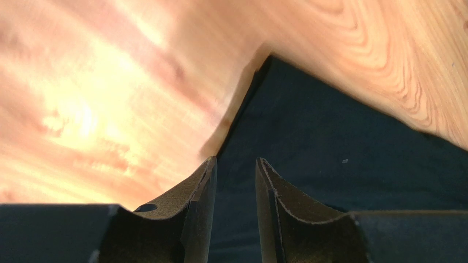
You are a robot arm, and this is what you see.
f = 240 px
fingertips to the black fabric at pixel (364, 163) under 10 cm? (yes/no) no
